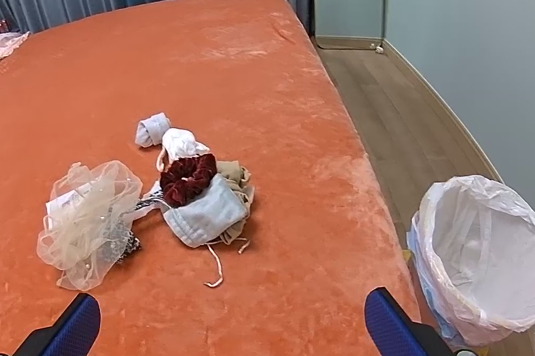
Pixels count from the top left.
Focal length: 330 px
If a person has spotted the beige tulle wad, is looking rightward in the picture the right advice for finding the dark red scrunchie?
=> yes
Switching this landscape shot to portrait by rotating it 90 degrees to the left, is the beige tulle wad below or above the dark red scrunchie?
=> below
